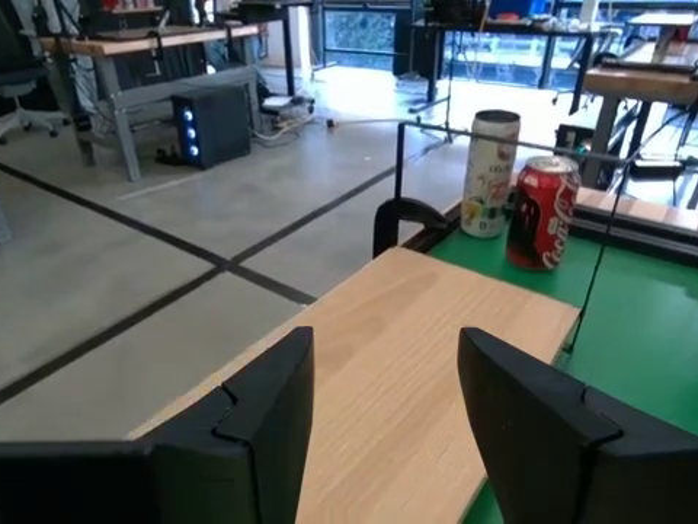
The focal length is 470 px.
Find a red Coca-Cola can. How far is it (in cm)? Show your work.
Pixel: (547, 182)
Endpoints: (514, 206), (570, 218)
Size in pixels = √((570 − 514)² + (218 − 206)²) = 57 px
Real size ≈ 6.3 cm
Depth = focal length × real size ÷ size in pixels = 470 × 6.3 ÷ 57 = 51.9 cm
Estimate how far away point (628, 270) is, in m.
0.578
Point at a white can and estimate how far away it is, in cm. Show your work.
Pixel: (492, 155)
Endpoints: (479, 235), (498, 110)
Size in pixels = √((498 − 479)² + (235 − 110)²) = 126 px
Real size ≈ 16.3 cm
Depth = focal length × real size ÷ size in pixels = 470 × 16.3 ÷ 126 = 60.8 cm
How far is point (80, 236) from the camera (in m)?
2.433
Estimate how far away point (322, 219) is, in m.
2.510
